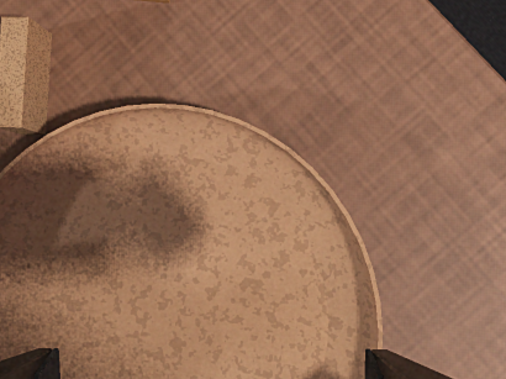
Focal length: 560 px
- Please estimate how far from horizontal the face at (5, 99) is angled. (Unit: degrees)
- 0 deg.
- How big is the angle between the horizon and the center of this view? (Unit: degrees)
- 86 deg.
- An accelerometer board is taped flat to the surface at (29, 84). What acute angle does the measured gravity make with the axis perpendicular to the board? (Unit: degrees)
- 88 deg.
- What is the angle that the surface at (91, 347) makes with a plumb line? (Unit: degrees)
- 90 deg.
